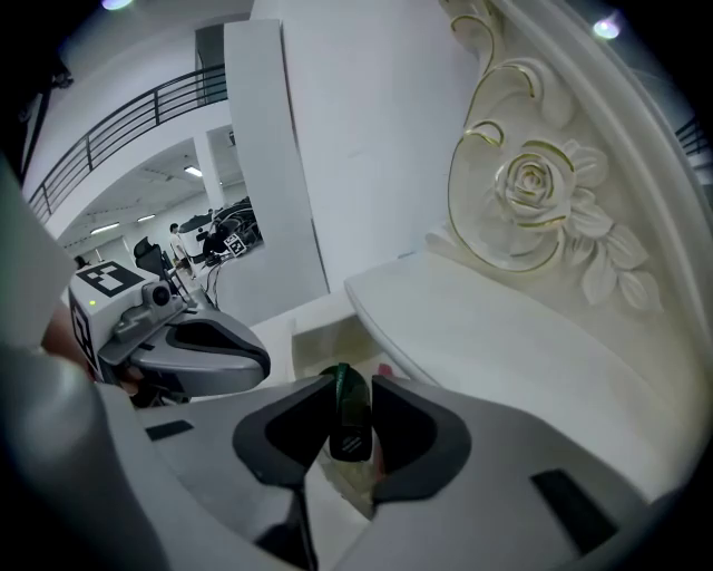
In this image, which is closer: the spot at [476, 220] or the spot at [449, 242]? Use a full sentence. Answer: For the spot at [476, 220] versus the spot at [449, 242], closer to the camera is the spot at [476, 220].
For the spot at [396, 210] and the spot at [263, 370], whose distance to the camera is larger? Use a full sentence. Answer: Between the spot at [396, 210] and the spot at [263, 370], the one lying at greater depth is the spot at [396, 210].
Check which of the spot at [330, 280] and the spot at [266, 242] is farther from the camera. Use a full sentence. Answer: Of the pair the spot at [330, 280] and the spot at [266, 242], the one farther out is the spot at [330, 280].
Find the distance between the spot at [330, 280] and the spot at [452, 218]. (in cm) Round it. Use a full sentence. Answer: The vector from the spot at [330, 280] to the spot at [452, 218] has a length of 77 cm.
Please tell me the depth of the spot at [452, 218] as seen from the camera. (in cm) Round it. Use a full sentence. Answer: In this image, the depth of the spot at [452, 218] is roughly 16 cm.
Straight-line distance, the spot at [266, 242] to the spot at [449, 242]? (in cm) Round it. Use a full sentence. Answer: As the crow flies, the spot at [266, 242] to the spot at [449, 242] is 76 cm.
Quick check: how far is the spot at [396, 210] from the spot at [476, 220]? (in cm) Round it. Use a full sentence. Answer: The Euclidean distance from the spot at [396, 210] to the spot at [476, 220] measures 17 cm.
